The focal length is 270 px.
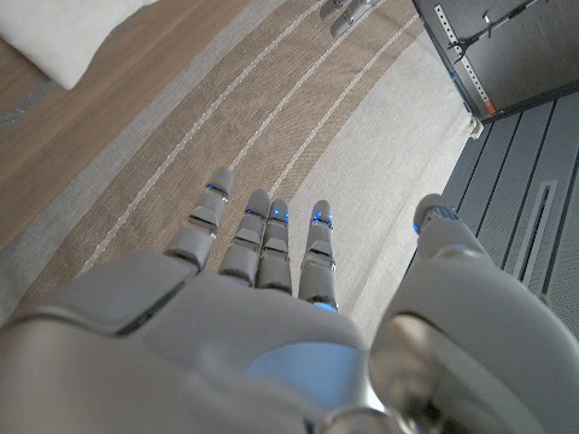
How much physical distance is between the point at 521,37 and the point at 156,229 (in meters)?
2.292

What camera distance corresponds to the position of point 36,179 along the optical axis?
1.411ft

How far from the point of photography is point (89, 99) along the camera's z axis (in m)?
0.405

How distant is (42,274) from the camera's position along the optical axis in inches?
20.26

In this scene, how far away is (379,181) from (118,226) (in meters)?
0.690

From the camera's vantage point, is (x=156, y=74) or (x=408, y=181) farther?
(x=408, y=181)

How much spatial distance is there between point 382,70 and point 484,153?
154.1 centimetres

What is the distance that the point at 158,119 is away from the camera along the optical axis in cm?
60.2

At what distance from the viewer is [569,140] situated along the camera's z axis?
143.1 cm

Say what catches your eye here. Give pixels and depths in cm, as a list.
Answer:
- cloth (56, 30): 26.2 cm

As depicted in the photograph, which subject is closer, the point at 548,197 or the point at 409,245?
the point at 409,245

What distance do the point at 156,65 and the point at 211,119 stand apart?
0.155 meters

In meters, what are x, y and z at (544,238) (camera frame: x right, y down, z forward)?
(1.285, 0.098, 1.235)

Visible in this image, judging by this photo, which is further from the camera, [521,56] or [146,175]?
[521,56]

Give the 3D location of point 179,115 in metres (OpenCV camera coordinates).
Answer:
(-0.237, -0.205, 0.619)

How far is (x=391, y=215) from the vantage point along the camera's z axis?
849mm

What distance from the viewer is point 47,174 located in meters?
0.445

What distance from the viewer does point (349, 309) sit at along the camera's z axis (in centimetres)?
76.6
